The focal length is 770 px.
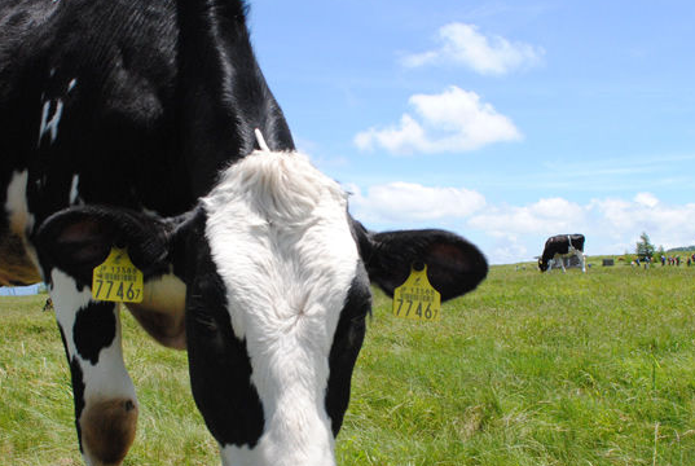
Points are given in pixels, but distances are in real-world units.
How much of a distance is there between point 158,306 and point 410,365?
3.75 metres

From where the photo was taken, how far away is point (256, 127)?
3.33 m

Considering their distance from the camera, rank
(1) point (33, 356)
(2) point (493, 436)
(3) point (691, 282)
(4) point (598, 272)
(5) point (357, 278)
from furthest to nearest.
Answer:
(4) point (598, 272), (3) point (691, 282), (1) point (33, 356), (2) point (493, 436), (5) point (357, 278)

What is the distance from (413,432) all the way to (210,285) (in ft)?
9.31

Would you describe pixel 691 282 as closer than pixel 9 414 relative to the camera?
No

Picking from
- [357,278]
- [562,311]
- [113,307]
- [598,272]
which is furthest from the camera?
[598,272]

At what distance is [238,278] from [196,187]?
2.57 ft

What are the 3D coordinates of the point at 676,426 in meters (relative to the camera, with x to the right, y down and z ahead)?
(2.15, 1.27, 5.07)

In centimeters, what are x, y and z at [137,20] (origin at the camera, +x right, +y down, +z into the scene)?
(-101, -102, 371)

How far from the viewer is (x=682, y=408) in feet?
17.5

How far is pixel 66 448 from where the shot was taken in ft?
15.8

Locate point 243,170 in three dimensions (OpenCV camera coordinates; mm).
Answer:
(-398, -239, 2945)

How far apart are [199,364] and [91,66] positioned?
1.70 meters

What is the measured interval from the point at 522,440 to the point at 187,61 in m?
3.02

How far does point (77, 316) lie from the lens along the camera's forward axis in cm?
321

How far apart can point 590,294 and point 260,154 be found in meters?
11.9

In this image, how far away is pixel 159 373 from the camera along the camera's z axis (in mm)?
6766

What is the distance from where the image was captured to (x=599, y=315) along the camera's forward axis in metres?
10.4

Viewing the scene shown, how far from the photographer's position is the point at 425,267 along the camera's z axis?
3348 mm

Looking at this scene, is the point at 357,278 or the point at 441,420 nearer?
the point at 357,278

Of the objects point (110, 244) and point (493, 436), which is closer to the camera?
point (110, 244)

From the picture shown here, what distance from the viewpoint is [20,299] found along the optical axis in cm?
2552

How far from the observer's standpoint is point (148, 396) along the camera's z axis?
5870mm
